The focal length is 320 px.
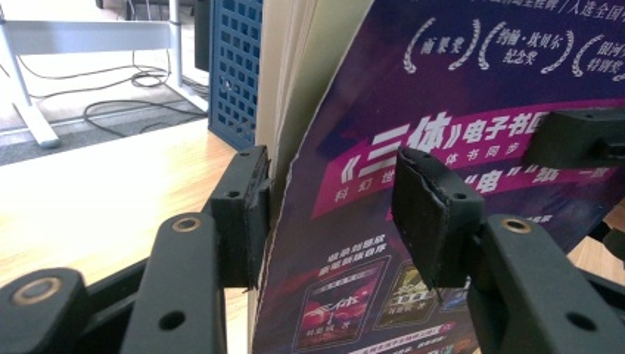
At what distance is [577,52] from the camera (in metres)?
0.113

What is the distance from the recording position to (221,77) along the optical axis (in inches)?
16.37

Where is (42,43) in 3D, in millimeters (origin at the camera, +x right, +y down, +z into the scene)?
(-1154, -570, 1355)

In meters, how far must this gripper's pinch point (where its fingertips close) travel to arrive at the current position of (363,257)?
0.051

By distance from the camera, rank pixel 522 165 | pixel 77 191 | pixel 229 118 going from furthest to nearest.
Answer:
pixel 229 118 → pixel 77 191 → pixel 522 165

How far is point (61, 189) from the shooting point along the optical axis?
31.6cm

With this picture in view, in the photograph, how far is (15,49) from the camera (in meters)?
1.311

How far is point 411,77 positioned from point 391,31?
0.64 inches

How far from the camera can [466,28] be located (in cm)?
9.6

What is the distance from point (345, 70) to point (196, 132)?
40.8 cm

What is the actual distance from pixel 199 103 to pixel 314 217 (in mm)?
1878

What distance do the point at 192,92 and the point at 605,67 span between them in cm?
204.0

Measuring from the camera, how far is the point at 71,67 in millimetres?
1828

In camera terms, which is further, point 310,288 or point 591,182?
point 591,182

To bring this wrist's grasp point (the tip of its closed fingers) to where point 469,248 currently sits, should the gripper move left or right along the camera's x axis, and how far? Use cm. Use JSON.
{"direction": "right", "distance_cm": 3.1}

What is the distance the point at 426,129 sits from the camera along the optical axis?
10.8cm

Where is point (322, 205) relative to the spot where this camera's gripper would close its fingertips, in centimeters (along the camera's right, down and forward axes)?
(-0.1, 1.5, 0.3)

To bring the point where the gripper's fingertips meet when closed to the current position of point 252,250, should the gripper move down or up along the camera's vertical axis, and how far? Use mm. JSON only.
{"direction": "down", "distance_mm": 23}

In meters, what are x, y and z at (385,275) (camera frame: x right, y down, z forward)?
(0.034, 0.045, 0.148)

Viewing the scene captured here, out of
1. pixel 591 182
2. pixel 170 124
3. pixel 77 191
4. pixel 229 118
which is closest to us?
pixel 591 182

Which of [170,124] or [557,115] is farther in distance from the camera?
[170,124]

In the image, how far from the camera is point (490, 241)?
0.065m

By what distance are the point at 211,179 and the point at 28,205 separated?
0.551ft

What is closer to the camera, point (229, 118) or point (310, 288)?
point (310, 288)

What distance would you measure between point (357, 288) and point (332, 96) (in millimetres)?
93

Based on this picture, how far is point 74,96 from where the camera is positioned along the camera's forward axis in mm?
1614

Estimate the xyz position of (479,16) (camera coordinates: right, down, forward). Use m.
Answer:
(0.050, -0.048, 0.095)
